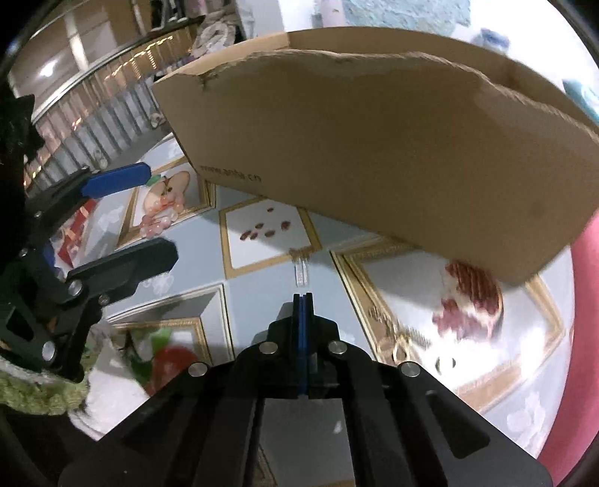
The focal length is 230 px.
Prompt: How far does the camera sit from the spot at pixel (261, 67)? Roughly is fine. Tell me briefly.
Response: Roughly 7 cm.

Prompt: How far does the spot at pixel (321, 336) sit from the spot at pixel (429, 260)? Roughly is fine. Tell me briefly.
Response: 8 cm or so.

Prompt: Range to the spot at pixel (364, 169)? Roughly is fine. Tell me briefly.
Response: Estimated at 10 cm.

Prompt: How much distance separates the camera from the spot at pixel (163, 247)? Roughly is fine. Tell me briefly.
Response: Close to 8 cm.

